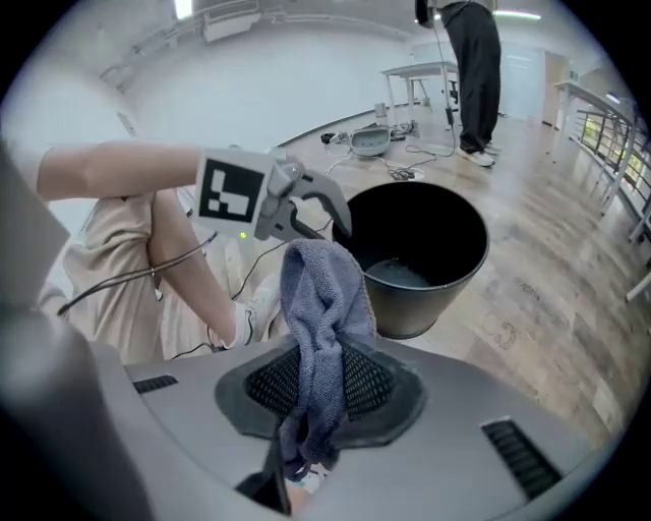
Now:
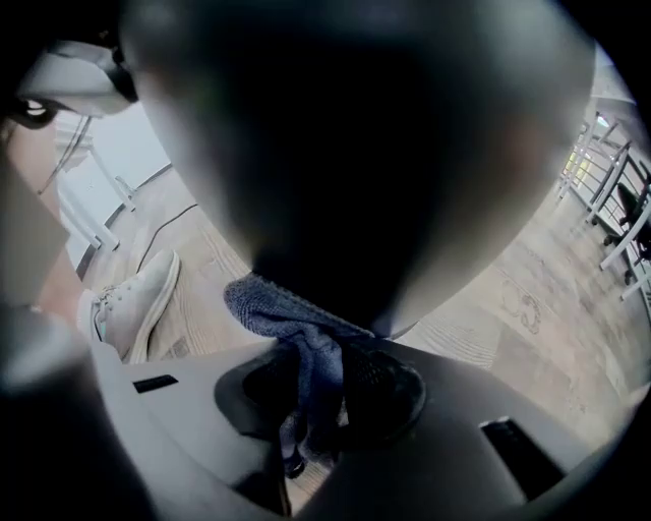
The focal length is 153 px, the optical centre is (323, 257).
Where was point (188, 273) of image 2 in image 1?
hidden
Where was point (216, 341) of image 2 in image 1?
hidden
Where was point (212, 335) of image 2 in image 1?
hidden
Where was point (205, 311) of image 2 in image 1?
hidden
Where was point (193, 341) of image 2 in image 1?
hidden
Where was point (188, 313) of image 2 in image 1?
hidden
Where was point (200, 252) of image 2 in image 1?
hidden
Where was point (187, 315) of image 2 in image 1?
hidden
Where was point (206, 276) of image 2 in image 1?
hidden
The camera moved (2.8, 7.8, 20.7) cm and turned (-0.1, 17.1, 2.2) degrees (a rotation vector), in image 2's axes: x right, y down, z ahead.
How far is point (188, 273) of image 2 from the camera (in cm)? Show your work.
In image 1: hidden, so can't triangulate
Estimated depth ≈ 24.4 cm
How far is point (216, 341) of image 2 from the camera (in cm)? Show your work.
In image 1: hidden, so can't triangulate
Estimated depth ≈ 16.6 cm
